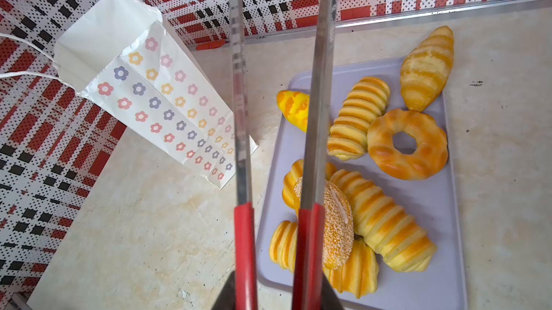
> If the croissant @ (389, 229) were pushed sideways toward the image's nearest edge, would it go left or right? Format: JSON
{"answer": "right"}
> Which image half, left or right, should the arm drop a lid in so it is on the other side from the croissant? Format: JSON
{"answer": "left"}
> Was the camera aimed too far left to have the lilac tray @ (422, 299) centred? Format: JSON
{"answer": "yes"}
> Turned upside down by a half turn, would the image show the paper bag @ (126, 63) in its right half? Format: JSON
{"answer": "yes"}
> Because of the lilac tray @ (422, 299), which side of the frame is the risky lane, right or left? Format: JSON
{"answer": "right"}
